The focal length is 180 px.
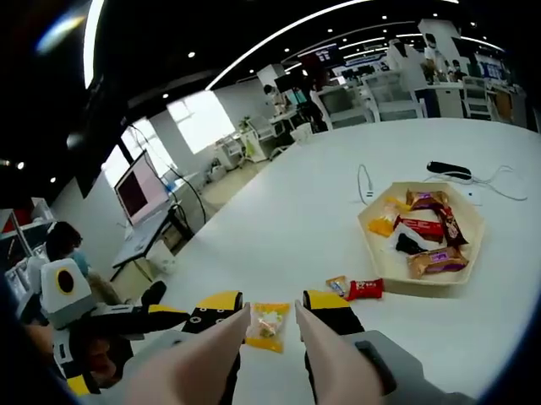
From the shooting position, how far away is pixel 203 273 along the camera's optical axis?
0.37 m

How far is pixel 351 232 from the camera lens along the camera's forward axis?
282mm

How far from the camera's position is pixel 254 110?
5.51 m

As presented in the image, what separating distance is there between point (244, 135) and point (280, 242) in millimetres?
3772

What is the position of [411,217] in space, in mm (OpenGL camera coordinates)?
(219, -14, -222)

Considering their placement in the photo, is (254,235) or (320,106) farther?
(320,106)

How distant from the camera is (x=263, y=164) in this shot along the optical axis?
363.4 centimetres

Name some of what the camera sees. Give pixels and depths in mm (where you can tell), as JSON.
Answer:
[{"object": "tray", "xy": [473, 253]}, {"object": "counter", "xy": [287, 228], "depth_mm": 373}, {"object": "yellow packet", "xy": [268, 325], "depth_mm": 195}, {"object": "screens", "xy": [141, 191], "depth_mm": 589}]

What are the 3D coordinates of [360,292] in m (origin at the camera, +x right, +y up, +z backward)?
(0.106, -0.102, -0.182)

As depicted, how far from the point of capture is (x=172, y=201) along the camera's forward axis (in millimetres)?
601

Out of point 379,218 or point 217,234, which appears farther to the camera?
point 217,234

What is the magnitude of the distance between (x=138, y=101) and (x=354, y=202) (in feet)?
13.97

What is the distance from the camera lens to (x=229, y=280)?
12.53 inches

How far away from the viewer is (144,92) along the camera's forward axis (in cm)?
232.7

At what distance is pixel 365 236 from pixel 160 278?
1.781 ft

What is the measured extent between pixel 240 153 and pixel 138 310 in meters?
4.50

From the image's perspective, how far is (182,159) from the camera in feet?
13.94

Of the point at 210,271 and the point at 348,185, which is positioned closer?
the point at 210,271
